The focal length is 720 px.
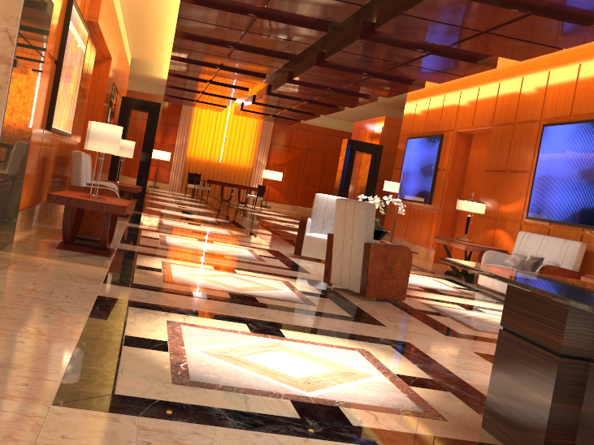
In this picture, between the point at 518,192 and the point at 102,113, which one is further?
the point at 102,113

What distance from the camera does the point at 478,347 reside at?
5790mm

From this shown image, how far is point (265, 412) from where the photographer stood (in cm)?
313

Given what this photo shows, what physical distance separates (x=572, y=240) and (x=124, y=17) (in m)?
11.2

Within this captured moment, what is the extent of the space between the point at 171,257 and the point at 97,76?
6.36 m

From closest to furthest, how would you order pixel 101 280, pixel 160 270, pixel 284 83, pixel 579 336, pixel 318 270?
1. pixel 579 336
2. pixel 101 280
3. pixel 160 270
4. pixel 318 270
5. pixel 284 83

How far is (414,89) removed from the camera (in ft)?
46.5

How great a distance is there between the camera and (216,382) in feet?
11.3

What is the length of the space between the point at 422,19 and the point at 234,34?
382cm

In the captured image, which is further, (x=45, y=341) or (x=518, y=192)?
(x=518, y=192)

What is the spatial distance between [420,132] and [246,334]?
12314 millimetres

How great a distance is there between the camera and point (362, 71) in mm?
13508

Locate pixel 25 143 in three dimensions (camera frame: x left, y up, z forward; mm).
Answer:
(2450, 714, 6342)

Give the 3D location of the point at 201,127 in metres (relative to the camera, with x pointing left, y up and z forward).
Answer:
(3.96, 3.92, 29.46)

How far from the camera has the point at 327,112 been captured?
20.6 metres

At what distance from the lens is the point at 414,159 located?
16155mm

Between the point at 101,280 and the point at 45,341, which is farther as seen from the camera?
the point at 101,280

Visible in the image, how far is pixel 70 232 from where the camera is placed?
678 cm

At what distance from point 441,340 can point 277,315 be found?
132cm

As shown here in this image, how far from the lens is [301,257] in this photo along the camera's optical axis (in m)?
10.5

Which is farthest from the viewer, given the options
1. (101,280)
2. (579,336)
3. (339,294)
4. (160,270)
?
(339,294)

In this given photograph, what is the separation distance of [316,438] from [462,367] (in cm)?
220

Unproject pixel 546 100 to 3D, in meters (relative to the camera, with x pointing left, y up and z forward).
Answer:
(-3.80, 1.87, 11.20)
